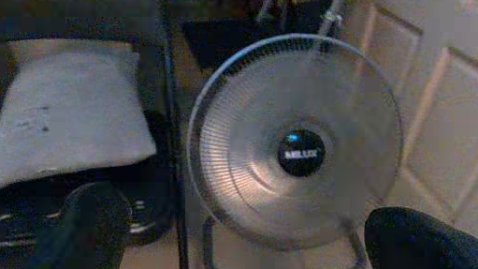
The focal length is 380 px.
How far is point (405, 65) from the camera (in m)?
0.925
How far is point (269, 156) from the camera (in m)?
0.737
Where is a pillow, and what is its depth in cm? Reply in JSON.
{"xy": [65, 112], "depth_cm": 63.4}
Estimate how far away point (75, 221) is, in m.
0.078
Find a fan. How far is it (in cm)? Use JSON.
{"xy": [294, 139], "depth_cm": 72.4}
